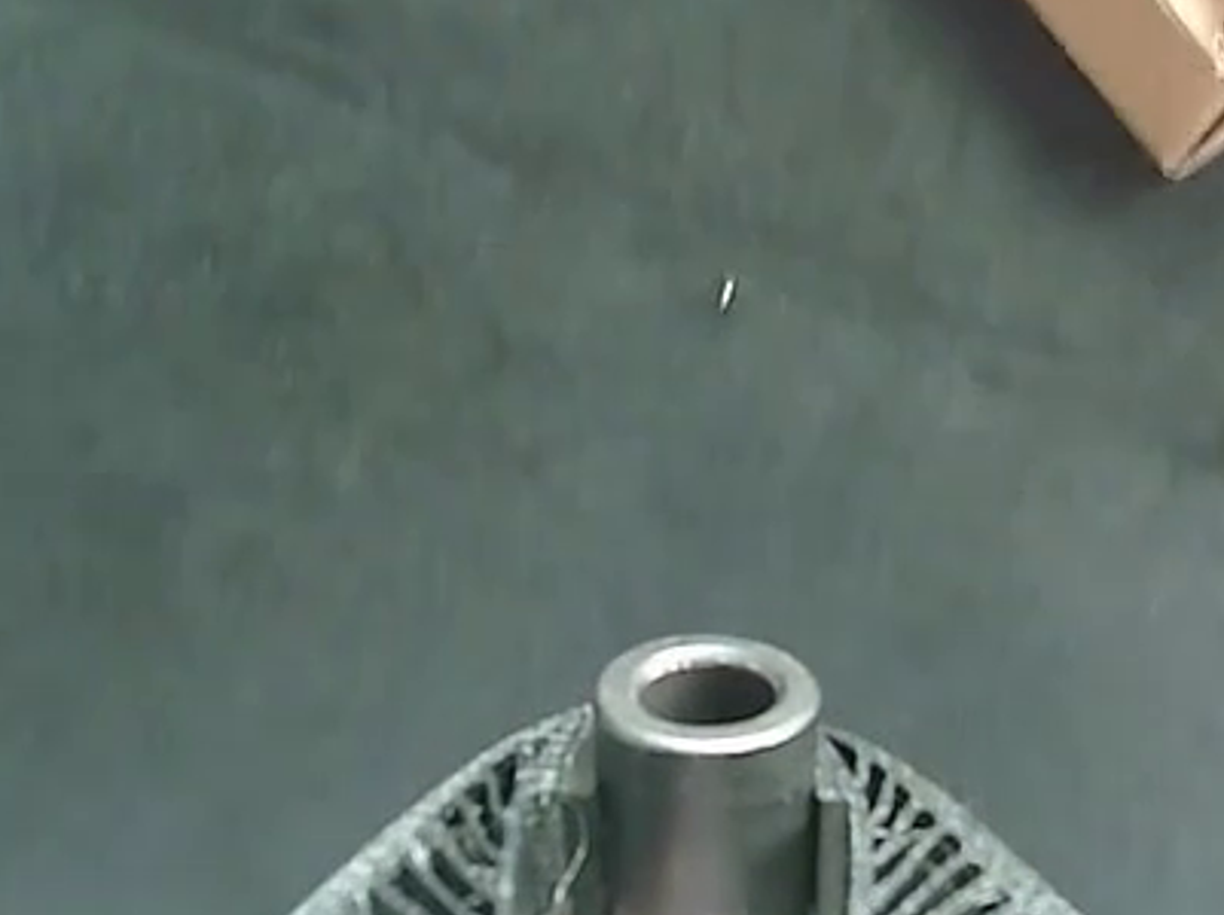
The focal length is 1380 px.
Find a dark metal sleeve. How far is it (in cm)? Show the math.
Pixel: (703, 879)
Edges: (592, 854), (817, 875)
Span in the image = √((817 - 592)² + (875 - 854)²) = 226 px
Real span ≈ 2.0 cm
Depth = focal length · real span / span in the image = 1380 · 2.0 / 226 = 12.2 cm
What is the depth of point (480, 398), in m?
0.284
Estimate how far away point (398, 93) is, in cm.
29.8
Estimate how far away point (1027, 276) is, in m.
0.297
